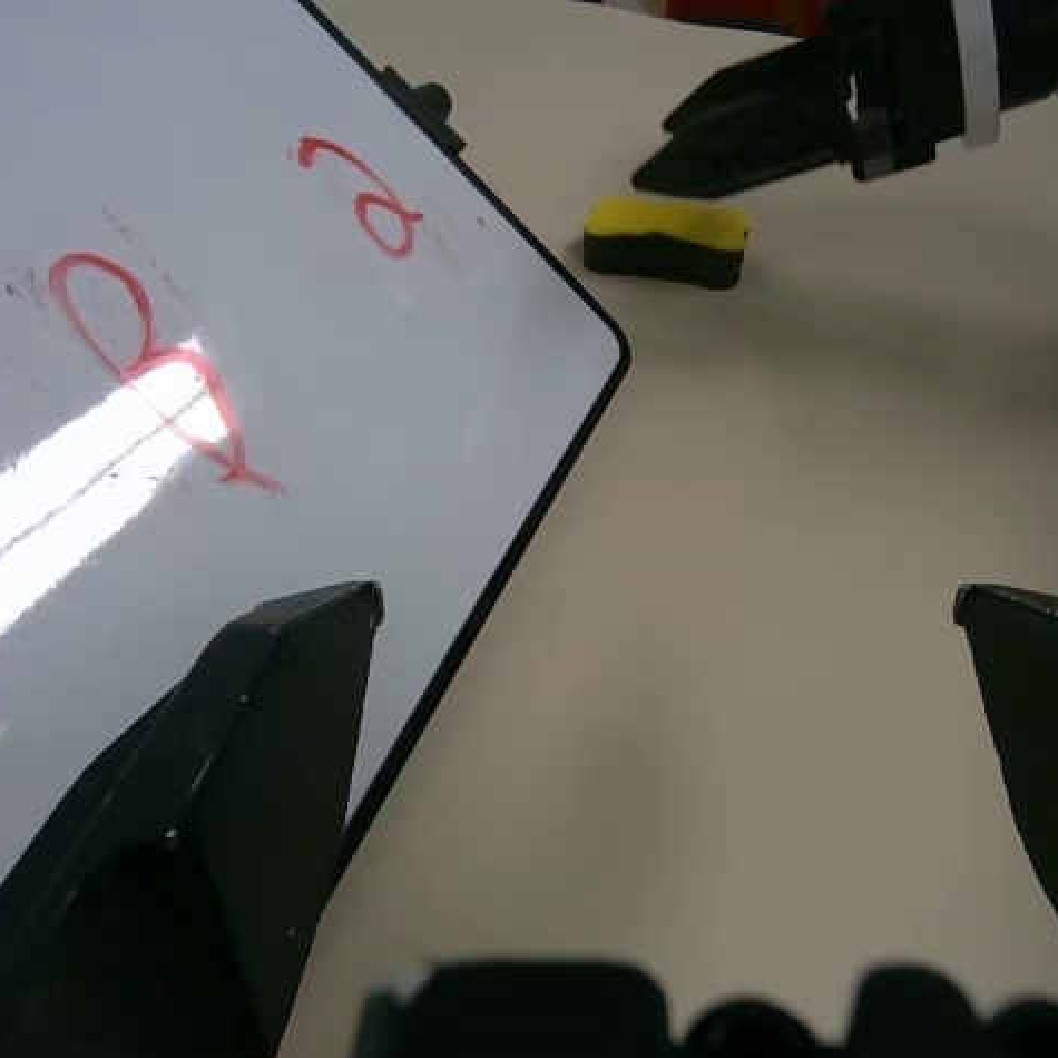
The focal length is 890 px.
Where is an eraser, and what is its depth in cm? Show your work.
Position in the image: (664, 239)
Opposite edges: (585, 229), (744, 251)
Size in pixels = sqrt((744 - 585)**2 + (251 - 229)**2) = 161 px
Real size ~ 6.4 cm
Distance from the camera = focal length * real size / size in pixels = 890 * 6.4 / 161 = 35.4 cm
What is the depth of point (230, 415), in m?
0.198
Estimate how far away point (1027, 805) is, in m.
0.087
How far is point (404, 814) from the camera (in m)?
0.197
